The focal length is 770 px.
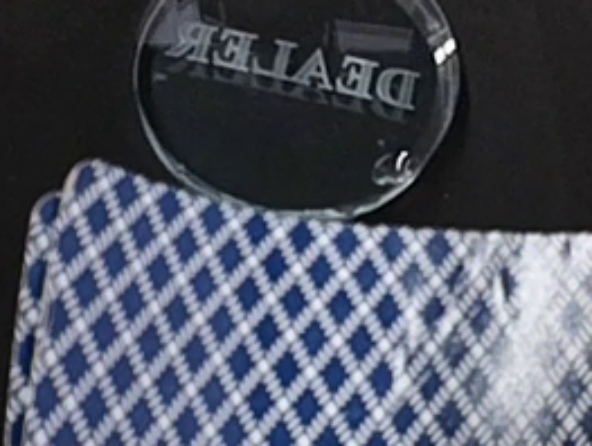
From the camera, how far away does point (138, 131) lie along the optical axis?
0.135 m

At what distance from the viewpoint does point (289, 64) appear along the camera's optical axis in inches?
5.54

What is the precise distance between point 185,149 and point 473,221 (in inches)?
2.11

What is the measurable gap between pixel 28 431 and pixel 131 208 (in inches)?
0.80

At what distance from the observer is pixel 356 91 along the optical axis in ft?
0.461

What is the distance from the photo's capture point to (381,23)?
146 mm

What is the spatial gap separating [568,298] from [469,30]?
99 mm

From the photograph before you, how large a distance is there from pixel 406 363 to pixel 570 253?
18mm

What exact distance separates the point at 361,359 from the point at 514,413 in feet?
0.045

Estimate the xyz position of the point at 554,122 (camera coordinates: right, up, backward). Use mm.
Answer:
(51, 21, -147)

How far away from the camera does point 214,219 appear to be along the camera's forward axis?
6.6 cm

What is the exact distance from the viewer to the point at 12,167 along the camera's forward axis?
128 mm

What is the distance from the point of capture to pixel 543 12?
0.155 m

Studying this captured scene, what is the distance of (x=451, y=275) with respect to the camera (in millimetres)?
67

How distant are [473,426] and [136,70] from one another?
10.0 cm

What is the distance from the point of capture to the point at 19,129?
5.16 inches

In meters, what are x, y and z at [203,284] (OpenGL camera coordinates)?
(-0.008, -0.005, -0.063)

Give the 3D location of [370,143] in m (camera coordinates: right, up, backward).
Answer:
(0.013, 0.014, -0.137)
